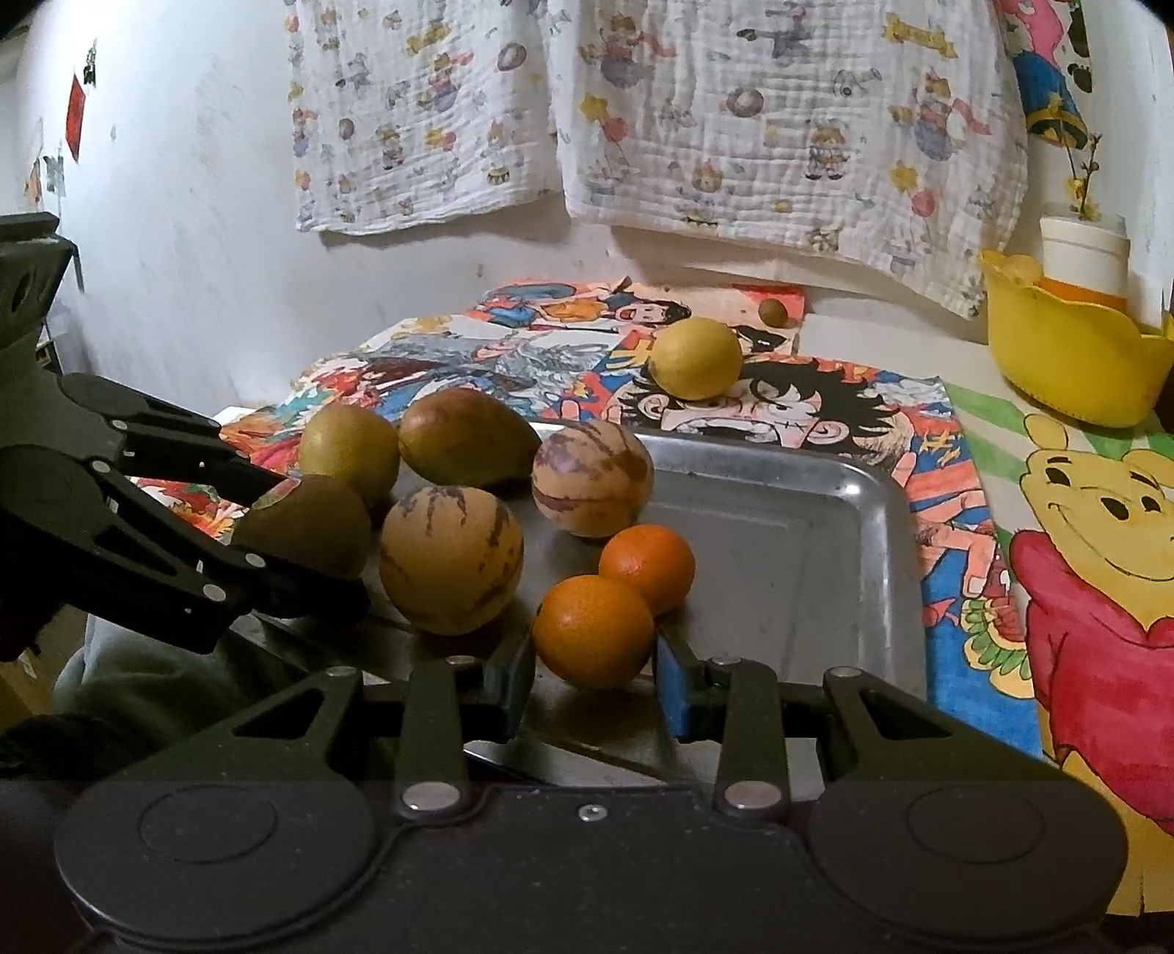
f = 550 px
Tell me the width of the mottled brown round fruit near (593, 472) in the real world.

I'd estimate 4.8 centimeters.

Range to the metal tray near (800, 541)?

The metal tray near (800, 541) sits about 22.6 centimeters away.

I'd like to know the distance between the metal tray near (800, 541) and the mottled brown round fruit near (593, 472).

About 9.5 centimeters apart.

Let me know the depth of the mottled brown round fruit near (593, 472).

Close to 21.2 centimeters.

